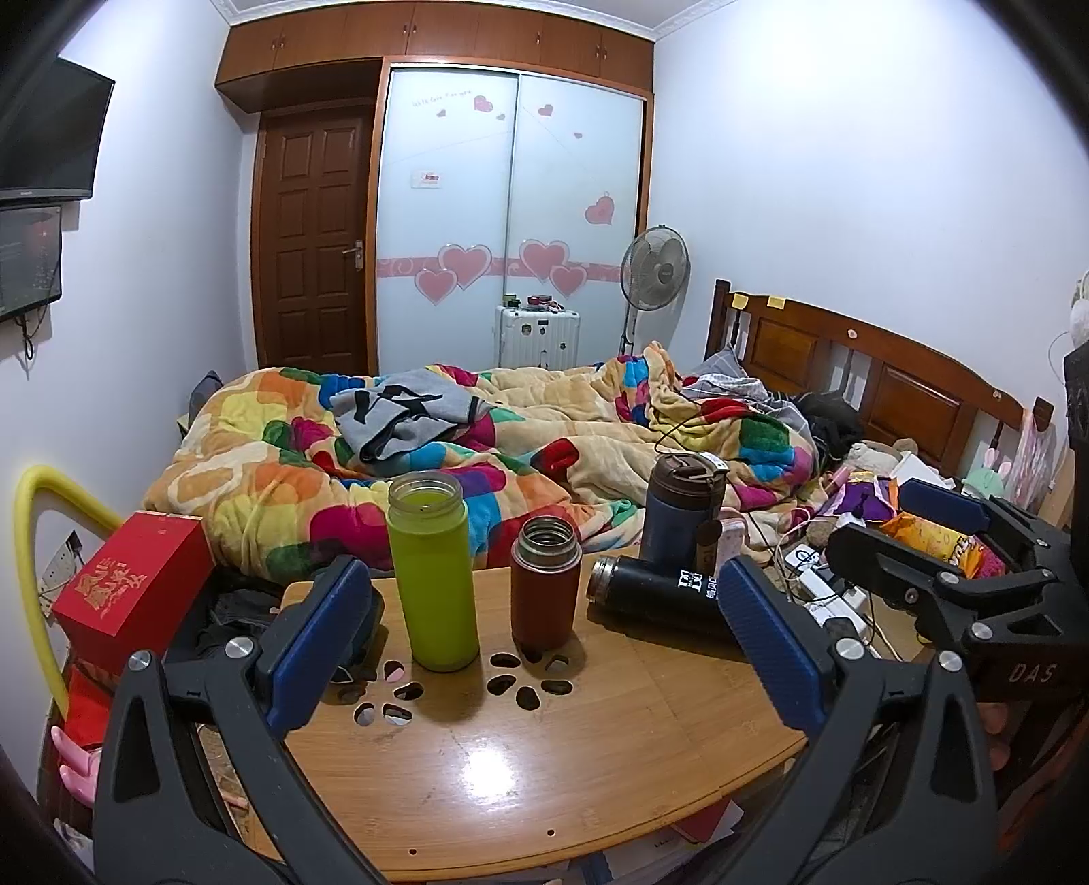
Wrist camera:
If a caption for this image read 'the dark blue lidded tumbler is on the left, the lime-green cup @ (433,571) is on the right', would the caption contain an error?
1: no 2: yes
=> 2
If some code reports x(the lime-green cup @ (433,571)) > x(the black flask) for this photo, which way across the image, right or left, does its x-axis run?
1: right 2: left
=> 2
